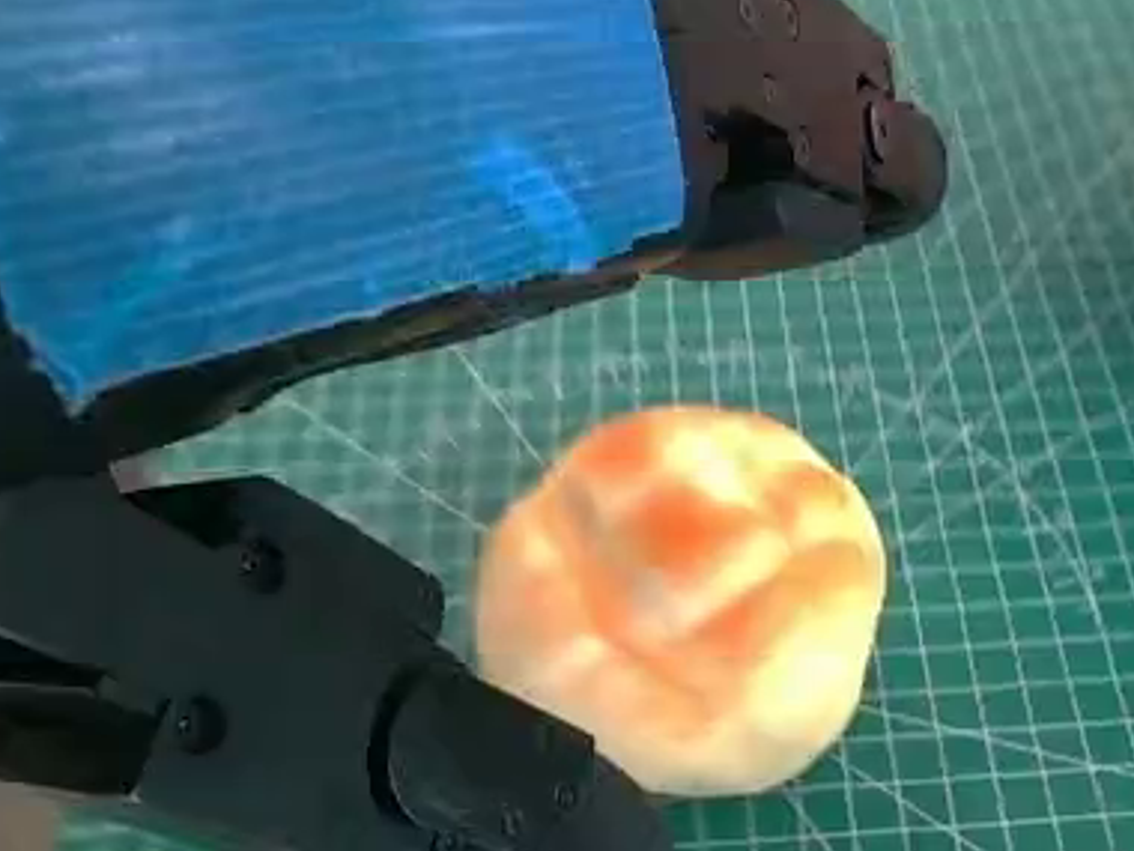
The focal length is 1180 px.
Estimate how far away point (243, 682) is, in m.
0.081
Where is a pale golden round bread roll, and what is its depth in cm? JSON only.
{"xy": [678, 589], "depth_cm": 19.6}
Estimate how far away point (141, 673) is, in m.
0.075
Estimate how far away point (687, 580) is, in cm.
19.6
